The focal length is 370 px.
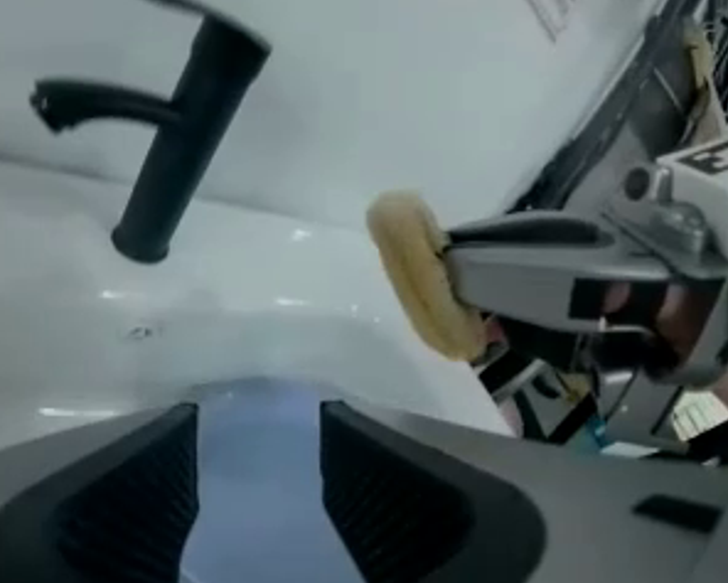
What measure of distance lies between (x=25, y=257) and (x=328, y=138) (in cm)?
29.5

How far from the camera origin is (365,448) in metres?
0.086

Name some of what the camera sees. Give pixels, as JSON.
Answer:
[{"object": "plate", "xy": [259, 547]}]

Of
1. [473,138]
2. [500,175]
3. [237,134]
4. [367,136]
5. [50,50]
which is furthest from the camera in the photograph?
[500,175]

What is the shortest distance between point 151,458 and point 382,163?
1.334ft

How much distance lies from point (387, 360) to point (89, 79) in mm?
394

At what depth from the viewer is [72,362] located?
0.211 m

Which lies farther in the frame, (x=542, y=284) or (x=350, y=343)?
(x=350, y=343)

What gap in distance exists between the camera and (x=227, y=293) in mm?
287

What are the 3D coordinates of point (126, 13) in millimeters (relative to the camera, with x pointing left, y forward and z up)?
(151, 172, 190)

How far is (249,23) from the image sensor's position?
0.749 ft

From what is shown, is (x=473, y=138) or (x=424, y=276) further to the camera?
(x=473, y=138)

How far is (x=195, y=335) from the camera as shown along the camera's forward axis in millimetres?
271

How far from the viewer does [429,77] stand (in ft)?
1.213

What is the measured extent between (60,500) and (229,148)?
320 mm

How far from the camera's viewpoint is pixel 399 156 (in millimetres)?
430

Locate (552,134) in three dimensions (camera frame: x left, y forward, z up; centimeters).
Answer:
(-31.5, 57.3, 23.8)

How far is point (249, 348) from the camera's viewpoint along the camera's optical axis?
320 mm
